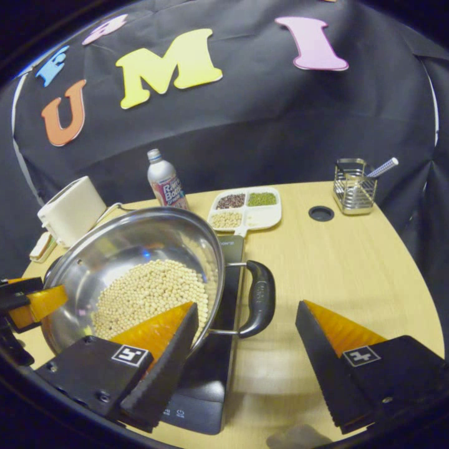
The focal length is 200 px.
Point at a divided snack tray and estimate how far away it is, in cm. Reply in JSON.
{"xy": [259, 216], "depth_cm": 41.6}
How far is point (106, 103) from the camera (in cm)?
44.3
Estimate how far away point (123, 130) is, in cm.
53.2
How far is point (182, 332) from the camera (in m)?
0.10
